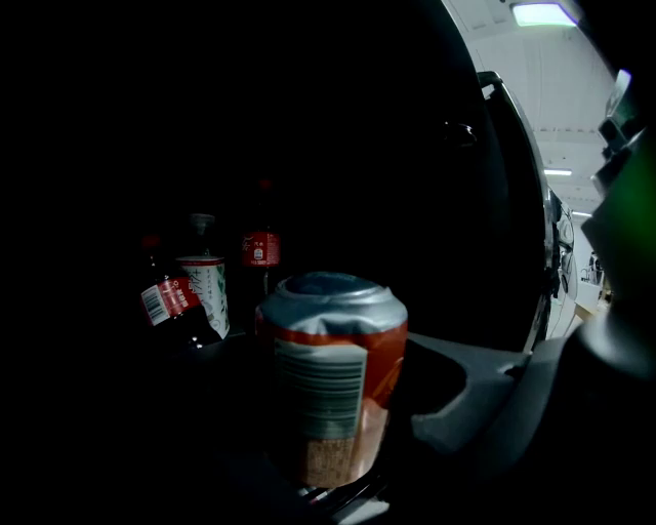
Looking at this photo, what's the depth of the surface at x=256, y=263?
Roughly 189 millimeters
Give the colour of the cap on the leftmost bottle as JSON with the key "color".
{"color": "red"}
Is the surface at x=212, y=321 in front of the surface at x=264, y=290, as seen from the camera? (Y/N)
Y
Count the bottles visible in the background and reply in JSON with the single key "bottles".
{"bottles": 3}
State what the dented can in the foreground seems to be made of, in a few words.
Thin metal, likely aluminium
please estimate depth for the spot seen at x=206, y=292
Roughly 155 millimeters
